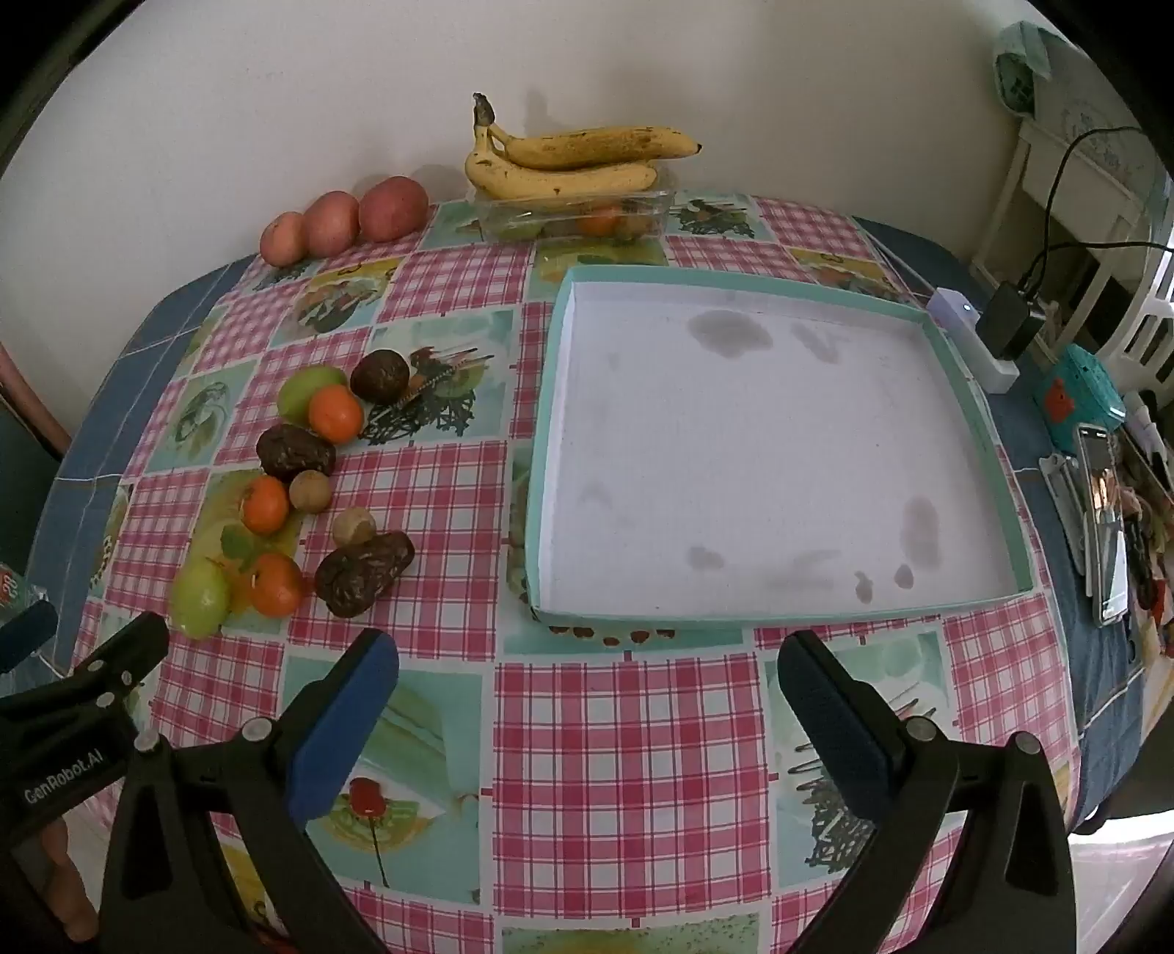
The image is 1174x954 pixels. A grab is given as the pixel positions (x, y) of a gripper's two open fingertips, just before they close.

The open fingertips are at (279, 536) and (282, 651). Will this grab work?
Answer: Yes

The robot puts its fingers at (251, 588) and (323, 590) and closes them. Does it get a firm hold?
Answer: Yes

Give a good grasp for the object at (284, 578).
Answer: [[275, 646], [291, 537]]

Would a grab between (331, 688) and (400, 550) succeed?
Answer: No

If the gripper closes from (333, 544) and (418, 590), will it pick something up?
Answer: No

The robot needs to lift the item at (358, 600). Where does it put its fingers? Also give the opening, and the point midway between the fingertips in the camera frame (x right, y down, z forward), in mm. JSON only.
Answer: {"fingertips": [[337, 645], [404, 509]], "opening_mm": 80, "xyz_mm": [-109, 36, 209]}

